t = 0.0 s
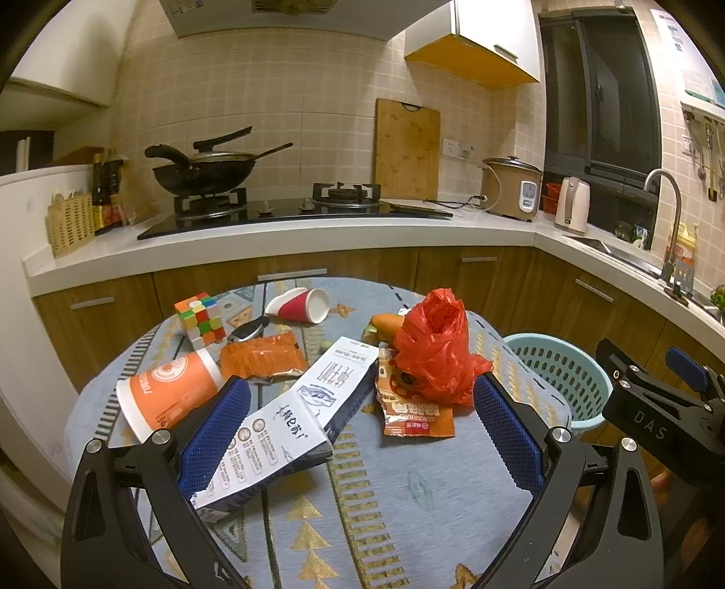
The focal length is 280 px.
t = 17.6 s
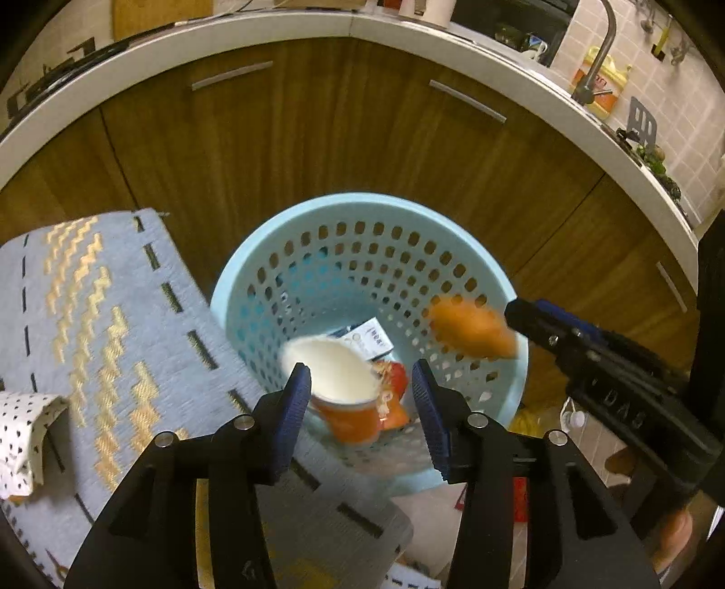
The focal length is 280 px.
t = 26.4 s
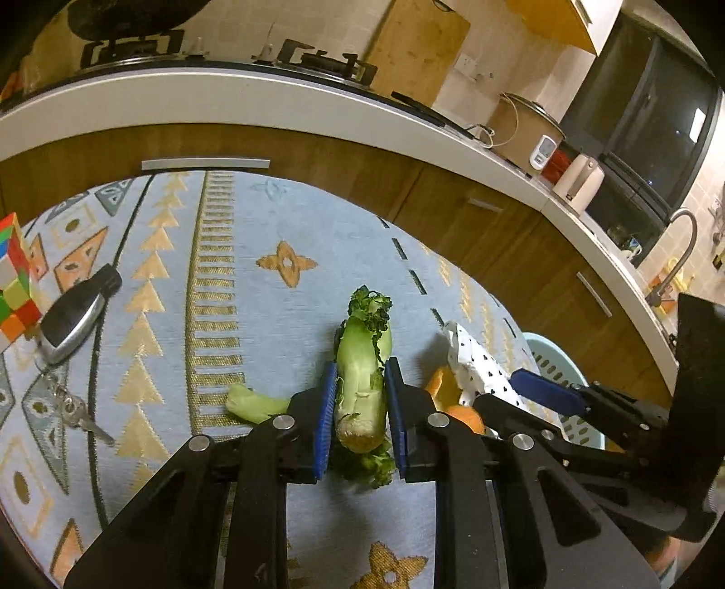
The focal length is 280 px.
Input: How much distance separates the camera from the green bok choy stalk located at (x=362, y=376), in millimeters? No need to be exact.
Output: 113 millimeters.
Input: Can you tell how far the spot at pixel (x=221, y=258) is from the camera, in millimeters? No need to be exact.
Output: 170 millimeters.
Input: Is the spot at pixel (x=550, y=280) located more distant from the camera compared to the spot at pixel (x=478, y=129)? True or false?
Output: False.
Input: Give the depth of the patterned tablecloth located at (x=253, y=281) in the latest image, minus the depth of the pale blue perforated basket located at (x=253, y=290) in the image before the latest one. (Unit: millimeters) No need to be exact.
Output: -71 millimeters.
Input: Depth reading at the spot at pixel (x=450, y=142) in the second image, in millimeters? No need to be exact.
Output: 425 millimeters.
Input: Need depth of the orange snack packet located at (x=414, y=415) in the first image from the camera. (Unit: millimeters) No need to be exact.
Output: 243 millimeters.
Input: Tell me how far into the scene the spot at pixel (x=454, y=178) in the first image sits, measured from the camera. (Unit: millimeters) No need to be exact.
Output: 1213 millimeters.
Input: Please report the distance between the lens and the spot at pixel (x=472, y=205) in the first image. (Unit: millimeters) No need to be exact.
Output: 1189 millimeters.
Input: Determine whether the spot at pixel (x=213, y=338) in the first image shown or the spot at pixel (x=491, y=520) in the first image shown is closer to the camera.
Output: The spot at pixel (x=491, y=520) in the first image shown.
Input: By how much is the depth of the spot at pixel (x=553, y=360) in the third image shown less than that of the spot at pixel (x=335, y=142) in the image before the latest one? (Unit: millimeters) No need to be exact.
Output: 185 millimeters.
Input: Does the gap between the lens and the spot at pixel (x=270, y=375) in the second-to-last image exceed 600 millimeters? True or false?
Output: False.
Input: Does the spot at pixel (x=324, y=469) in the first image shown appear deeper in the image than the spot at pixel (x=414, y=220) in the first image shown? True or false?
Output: False.
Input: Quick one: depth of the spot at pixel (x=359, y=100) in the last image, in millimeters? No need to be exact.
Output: 246 millimeters.
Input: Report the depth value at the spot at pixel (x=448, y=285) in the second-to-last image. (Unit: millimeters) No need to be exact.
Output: 310 millimeters.
